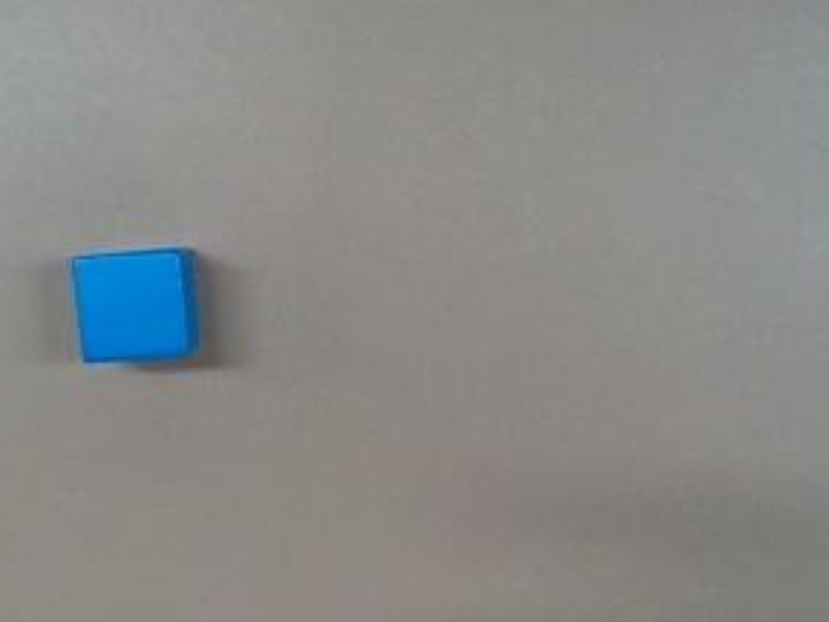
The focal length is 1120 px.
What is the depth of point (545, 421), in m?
0.561
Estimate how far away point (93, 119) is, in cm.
53.8
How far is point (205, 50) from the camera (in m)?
0.530
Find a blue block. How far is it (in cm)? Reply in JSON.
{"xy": [139, 309], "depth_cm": 50.9}
